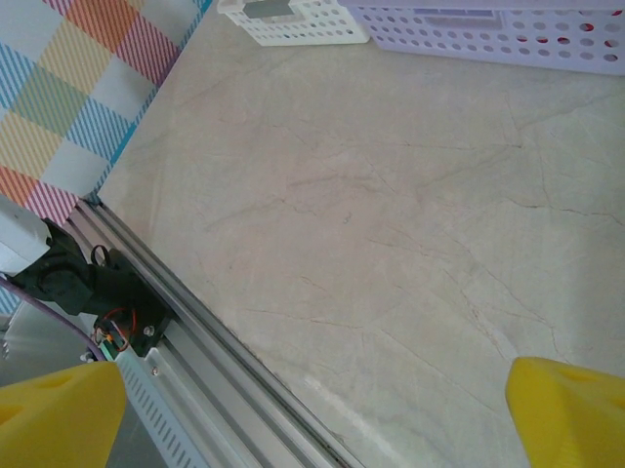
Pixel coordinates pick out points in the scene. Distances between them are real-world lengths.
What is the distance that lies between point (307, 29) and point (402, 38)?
12.0cm

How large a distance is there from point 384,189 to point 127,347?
1.258ft

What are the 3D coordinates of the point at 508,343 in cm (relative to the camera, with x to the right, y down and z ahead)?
(14.0, 7.6, 26.6)

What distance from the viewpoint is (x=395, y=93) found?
0.394 metres

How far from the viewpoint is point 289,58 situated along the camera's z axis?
1.685ft

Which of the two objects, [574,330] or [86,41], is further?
[86,41]

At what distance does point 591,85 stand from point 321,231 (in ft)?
0.823

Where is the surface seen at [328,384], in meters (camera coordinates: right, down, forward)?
(0.018, 0.128, 0.329)

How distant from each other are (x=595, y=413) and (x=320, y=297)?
300 mm

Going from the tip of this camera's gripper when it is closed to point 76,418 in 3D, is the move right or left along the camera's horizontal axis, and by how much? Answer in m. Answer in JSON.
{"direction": "left", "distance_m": 0.049}

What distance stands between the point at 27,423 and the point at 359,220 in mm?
320

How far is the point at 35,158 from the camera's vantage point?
2.158ft

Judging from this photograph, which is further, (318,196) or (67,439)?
(318,196)

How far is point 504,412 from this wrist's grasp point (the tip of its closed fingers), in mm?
223

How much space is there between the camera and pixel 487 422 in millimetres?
257

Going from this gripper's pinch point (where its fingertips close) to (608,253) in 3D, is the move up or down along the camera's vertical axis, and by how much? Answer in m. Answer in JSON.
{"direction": "up", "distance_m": 0.023}

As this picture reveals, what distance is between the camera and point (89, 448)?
82 mm

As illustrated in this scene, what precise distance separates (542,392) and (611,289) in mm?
220

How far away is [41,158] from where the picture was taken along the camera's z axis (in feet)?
2.177

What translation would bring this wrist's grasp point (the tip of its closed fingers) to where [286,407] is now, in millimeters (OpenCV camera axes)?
(-21, 120, 251)

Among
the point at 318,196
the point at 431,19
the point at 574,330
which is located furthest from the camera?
the point at 318,196

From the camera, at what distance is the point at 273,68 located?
52.4cm

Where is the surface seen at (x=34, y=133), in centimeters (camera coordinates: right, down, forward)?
(-46.3, -17.4, 64.3)

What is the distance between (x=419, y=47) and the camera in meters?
0.378

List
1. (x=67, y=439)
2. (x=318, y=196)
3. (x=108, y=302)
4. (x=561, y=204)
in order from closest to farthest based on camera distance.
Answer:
(x=67, y=439), (x=561, y=204), (x=318, y=196), (x=108, y=302)

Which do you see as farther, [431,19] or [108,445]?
[431,19]

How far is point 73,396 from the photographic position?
3.02 inches
